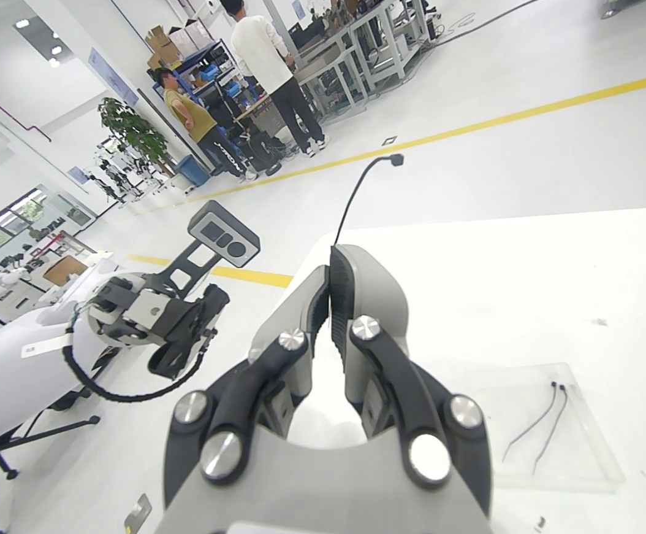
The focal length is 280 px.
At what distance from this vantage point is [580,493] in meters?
0.23

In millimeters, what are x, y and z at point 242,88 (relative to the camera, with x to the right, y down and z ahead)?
(-1188, -2641, 4009)

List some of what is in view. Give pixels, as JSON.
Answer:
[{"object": "zip tie", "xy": [350, 205]}]

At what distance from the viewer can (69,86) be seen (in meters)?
5.40

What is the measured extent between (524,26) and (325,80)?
225.1 cm

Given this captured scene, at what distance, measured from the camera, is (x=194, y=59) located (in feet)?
14.07

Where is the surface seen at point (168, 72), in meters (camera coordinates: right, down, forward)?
(-2.304, -2.911, 4.087)

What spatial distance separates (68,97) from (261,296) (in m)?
6.80

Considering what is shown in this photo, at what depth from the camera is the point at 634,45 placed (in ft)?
5.23

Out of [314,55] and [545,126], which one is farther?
[314,55]

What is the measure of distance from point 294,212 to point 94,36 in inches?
165.11

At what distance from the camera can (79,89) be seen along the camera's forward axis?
548.0cm

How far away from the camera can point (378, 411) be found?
7.8cm

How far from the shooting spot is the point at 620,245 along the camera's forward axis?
0.34 m

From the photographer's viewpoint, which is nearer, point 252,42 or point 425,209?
point 425,209

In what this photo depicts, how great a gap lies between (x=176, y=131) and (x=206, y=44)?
1479 mm

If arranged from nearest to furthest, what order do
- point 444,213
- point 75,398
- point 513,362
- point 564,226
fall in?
point 513,362
point 564,226
point 444,213
point 75,398

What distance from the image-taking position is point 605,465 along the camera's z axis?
0.23 metres
